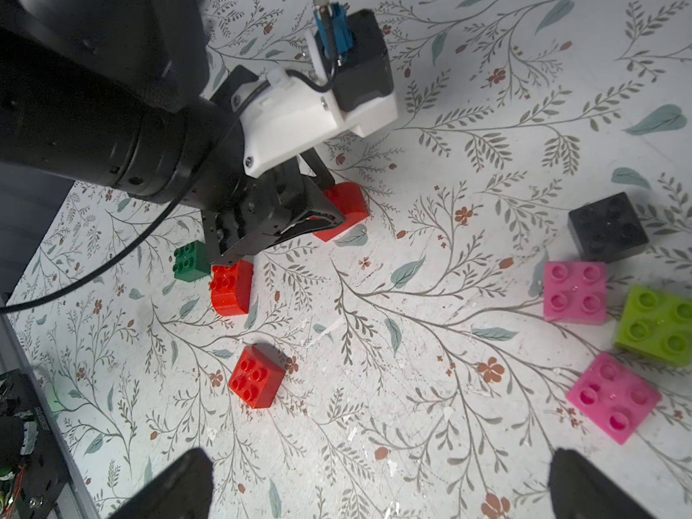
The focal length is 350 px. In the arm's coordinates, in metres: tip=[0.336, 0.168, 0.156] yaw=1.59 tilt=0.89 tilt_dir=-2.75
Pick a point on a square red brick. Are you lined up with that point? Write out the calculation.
Square red brick: at (256, 375)
Spot straight below the gripper: (480, 434)
Gap right in the picture ~ -0.171 m
Gap up in the picture ~ 0.036 m
Picture right, in the arm's axes = (cos(yaw), sin(yaw)) = (cos(1.59), sin(1.59)) = (-0.019, 1.000)
Picture up, in the arm's axes = (-sin(yaw), cos(yaw)) = (-1.000, -0.019)
Move = gap right * picture right + gap up * picture up = -0.171 * (-0.019, 1.000) + 0.036 * (-1.000, -0.019) = (-0.033, -0.172) m
Goal = tip + move = (0.336, 0.168) + (-0.033, -0.172) = (0.303, -0.004) m
Length of the move = sqrt((-0.033)**2 + (-0.172)**2) = 0.175 m
Lined up (within 0.02 m)? 0.175 >= 0.02, so no
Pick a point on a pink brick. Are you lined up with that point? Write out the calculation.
Pink brick: at (575, 290)
Spot straight below the gripper: (480, 434)
Gap right in the picture ~ 0.064 m
Gap up in the picture ~ 0.075 m
Picture right, in the arm's axes = (cos(yaw), sin(yaw)) = (cos(1.59), sin(1.59)) = (-0.019, 1.000)
Picture up, in the arm's axes = (-sin(yaw), cos(yaw)) = (-1.000, -0.019)
Move = gap right * picture right + gap up * picture up = 0.064 * (-0.019, 1.000) + 0.075 * (-1.000, -0.019) = (-0.076, 0.063) m
Goal = tip + move = (0.336, 0.168) + (-0.076, 0.063) = (0.260, 0.231) m
Length of the move = sqrt((-0.076)**2 + 0.063**2) = 0.099 m
Lined up (within 0.02 m)? 0.099 >= 0.02, so no
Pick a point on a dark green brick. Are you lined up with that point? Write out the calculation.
Dark green brick: at (191, 261)
Spot straight below the gripper: (480, 434)
Gap right in the picture ~ -0.274 m
Gap up in the picture ~ 0.143 m
Picture right, in the arm's axes = (cos(yaw), sin(yaw)) = (cos(1.59), sin(1.59)) = (-0.019, 1.000)
Picture up, in the arm's axes = (-sin(yaw), cos(yaw)) = (-1.000, -0.019)
Move = gap right * picture right + gap up * picture up = -0.274 * (-0.019, 1.000) + 0.143 * (-1.000, -0.019) = (-0.138, -0.277) m
Goal = tip + move = (0.336, 0.168) + (-0.138, -0.277) = (0.198, -0.109) m
Length of the move = sqrt((-0.138)**2 + (-0.277)**2) = 0.309 m
Lined up (within 0.02 m)? 0.309 >= 0.02, so no
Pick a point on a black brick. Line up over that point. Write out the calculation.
Black brick: at (608, 225)
Spot straight below the gripper: (480, 434)
Gap right in the picture ~ 0.086 m
Gap up in the picture ~ 0.108 m
Picture right, in the arm's axes = (cos(yaw), sin(yaw)) = (cos(1.59), sin(1.59)) = (-0.019, 1.000)
Picture up, in the arm's axes = (-sin(yaw), cos(yaw)) = (-1.000, -0.019)
Move = gap right * picture right + gap up * picture up = 0.086 * (-0.019, 1.000) + 0.108 * (-1.000, -0.019) = (-0.110, 0.084) m
Goal = tip + move = (0.336, 0.168) + (-0.110, 0.084) = (0.226, 0.252) m
Length of the move = sqrt((-0.110)**2 + 0.084**2) = 0.138 m
Lined up before moving (within 0.02 m)? 0.138 >= 0.02, so no
